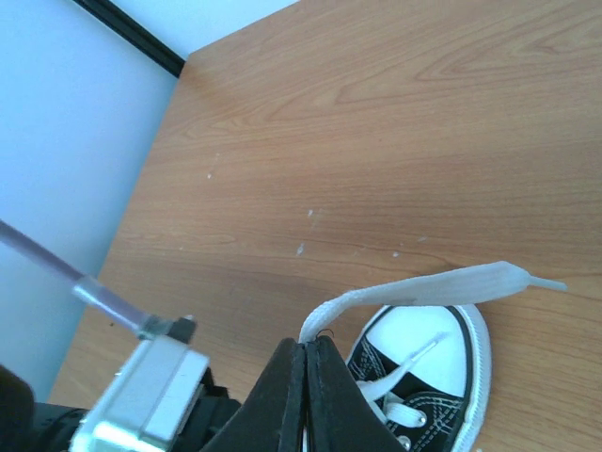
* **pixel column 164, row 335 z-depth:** 150 mm
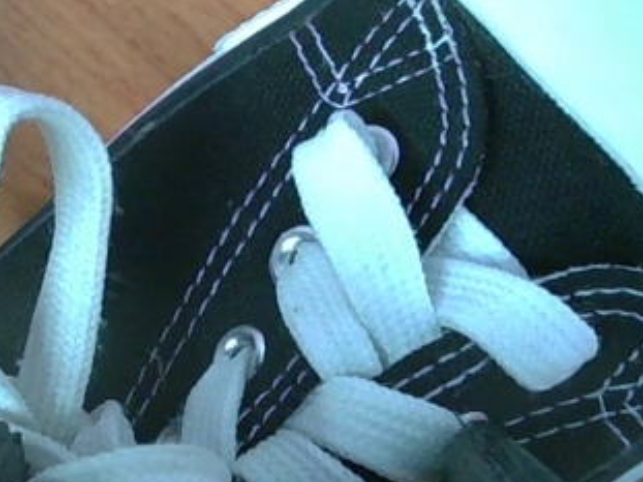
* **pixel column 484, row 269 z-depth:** 103 mm
